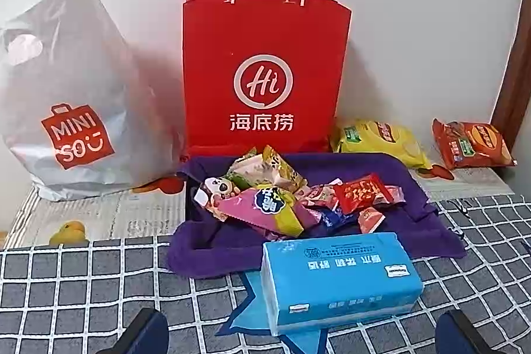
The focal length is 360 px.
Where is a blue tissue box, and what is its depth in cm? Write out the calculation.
Pixel: (349, 279)
Opposite edges: (334, 237), (348, 322)
Span in the image = sqrt((348 - 334)^2 + (322 - 237)^2) = 86 px
Actual span: about 9.1 cm
Depth = focal length * actual span / span in the image = 360 * 9.1 / 86 = 38.1 cm
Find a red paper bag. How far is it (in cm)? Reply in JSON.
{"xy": [264, 61], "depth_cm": 46.7}
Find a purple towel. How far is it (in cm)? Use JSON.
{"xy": [198, 257], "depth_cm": 38.0}
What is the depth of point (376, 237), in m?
0.400
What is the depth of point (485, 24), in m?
0.618
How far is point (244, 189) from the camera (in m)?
0.473
